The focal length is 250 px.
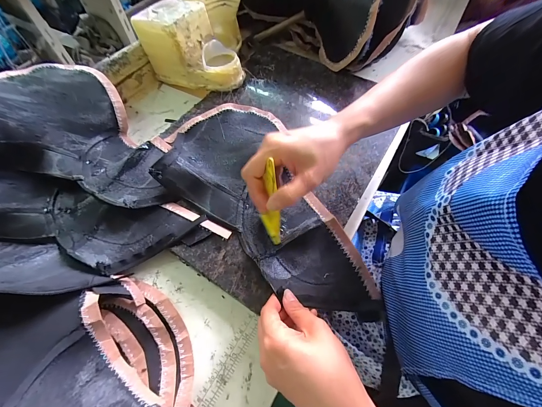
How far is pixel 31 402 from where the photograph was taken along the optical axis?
23.0 cm

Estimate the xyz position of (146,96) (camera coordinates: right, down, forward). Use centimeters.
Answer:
(-26.9, -23.1, 53.5)

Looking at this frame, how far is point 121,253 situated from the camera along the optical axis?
33.7 centimetres

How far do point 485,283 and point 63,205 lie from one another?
51.4 cm

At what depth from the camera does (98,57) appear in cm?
144.5

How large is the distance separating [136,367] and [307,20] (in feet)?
2.256

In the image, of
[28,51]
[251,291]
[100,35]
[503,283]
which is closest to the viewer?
[503,283]

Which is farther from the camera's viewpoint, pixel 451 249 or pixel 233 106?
pixel 233 106

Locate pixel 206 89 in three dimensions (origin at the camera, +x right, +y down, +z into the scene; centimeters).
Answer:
(-12.9, -22.9, 49.9)

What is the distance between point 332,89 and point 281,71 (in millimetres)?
118

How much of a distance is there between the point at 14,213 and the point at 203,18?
453 mm

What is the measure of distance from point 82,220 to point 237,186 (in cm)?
23.0

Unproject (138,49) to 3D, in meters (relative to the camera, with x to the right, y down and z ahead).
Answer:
(-0.269, -0.313, 0.504)

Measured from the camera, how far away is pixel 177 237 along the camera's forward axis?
34.3cm

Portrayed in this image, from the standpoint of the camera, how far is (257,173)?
0.273m

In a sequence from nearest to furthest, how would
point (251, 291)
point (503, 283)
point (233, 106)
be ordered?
point (503, 283), point (251, 291), point (233, 106)

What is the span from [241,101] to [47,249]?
0.388m

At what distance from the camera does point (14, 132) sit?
36.8 centimetres

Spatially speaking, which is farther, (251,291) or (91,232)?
(91,232)

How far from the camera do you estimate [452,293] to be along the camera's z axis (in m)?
0.199

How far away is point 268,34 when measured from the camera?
565mm

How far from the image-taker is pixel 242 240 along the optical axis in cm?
34.7

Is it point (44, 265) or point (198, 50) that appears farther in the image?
point (198, 50)
